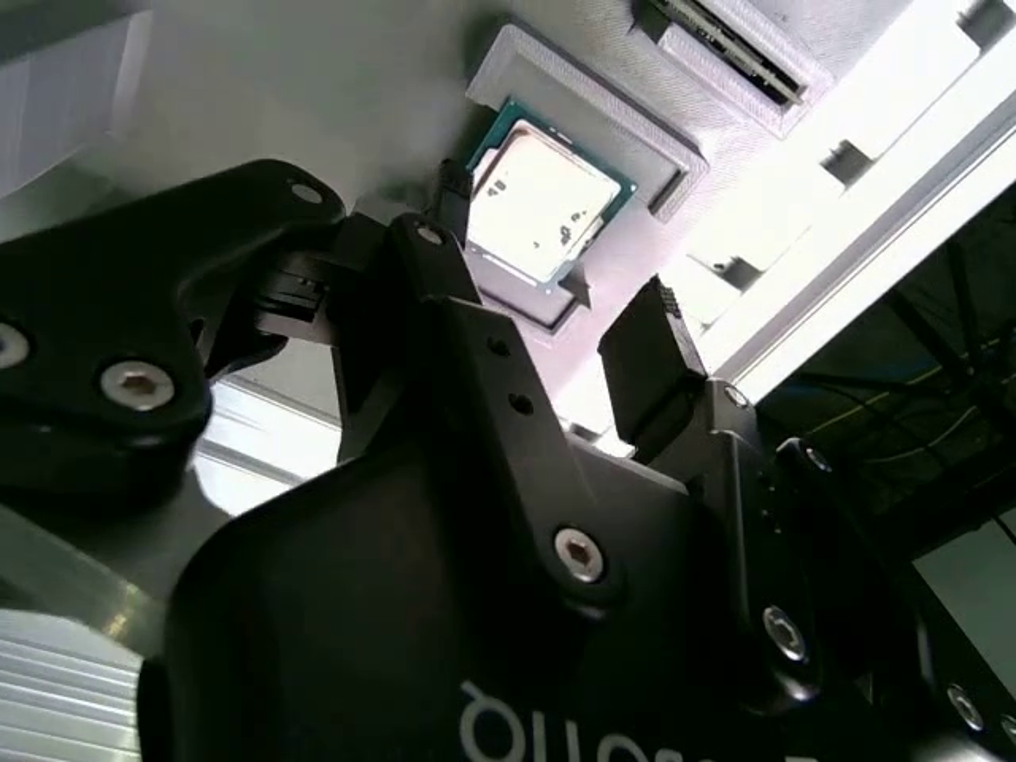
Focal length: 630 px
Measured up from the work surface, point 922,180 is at 0 mm.
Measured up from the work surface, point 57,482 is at 119 mm.
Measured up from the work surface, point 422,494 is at 111 mm.
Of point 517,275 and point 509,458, point 517,275 is lower.
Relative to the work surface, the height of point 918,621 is 115 mm.
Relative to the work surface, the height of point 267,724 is 140 mm.
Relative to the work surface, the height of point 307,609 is 129 mm.
